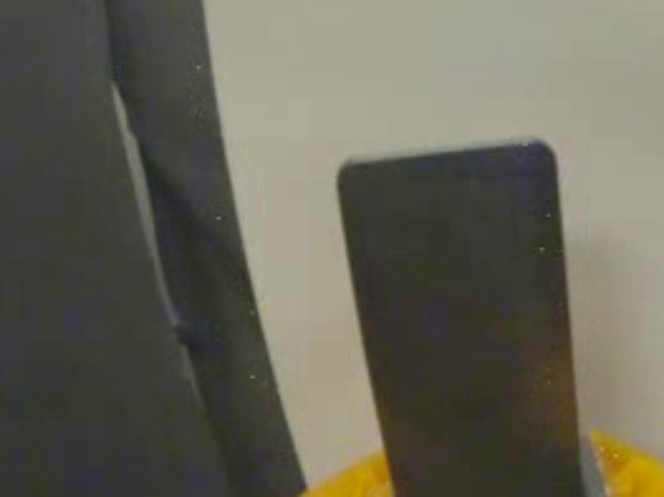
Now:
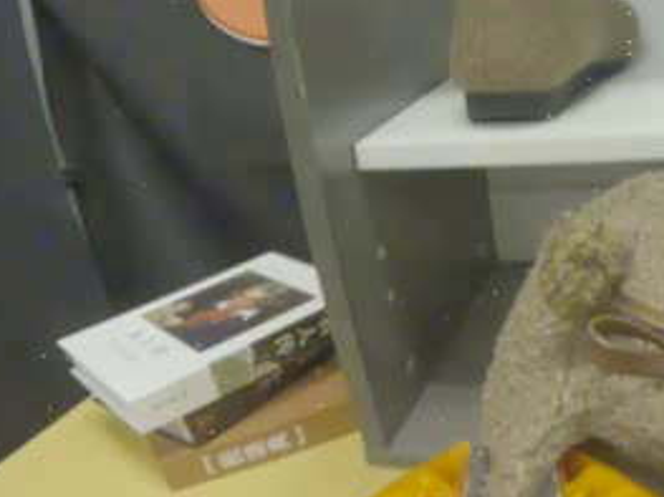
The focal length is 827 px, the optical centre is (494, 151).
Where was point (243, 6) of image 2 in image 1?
hidden
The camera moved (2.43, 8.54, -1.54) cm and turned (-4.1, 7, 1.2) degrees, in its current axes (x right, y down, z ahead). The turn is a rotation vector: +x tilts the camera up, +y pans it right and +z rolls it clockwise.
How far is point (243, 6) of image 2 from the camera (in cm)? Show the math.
Match in image 1: hidden, so can't triangulate
Depth ~ 38.5 cm
